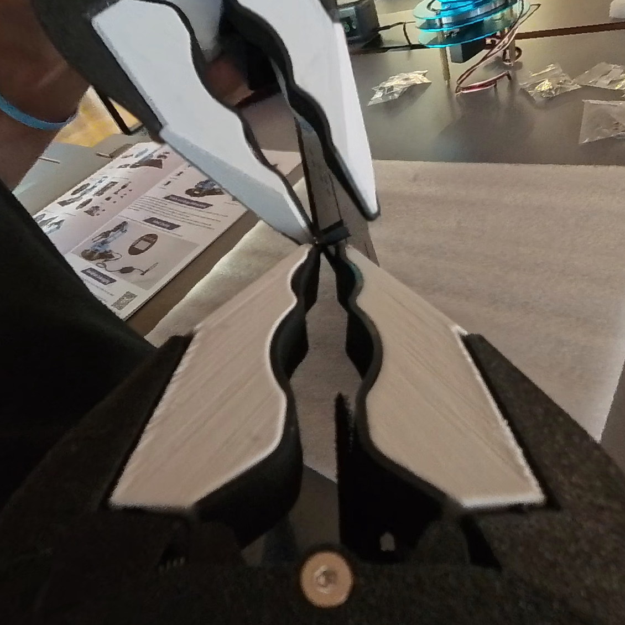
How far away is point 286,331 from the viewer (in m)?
0.099

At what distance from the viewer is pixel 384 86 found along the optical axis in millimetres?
537

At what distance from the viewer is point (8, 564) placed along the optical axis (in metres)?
0.060

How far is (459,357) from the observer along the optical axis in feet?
0.289

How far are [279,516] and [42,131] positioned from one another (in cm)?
26.4

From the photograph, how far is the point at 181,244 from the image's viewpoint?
0.463 m

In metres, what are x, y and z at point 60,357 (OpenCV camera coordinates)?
(-0.120, 0.021, 0.221)

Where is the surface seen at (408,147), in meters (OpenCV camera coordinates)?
(0.097, -0.164, 0.431)

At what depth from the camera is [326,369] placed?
0.276m

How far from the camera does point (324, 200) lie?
153 millimetres

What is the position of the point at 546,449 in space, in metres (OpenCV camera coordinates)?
(0.037, 0.022, 0.070)

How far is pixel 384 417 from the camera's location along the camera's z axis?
0.077 m

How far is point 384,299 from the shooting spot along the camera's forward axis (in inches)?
4.17

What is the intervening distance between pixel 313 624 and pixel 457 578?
0.017 meters
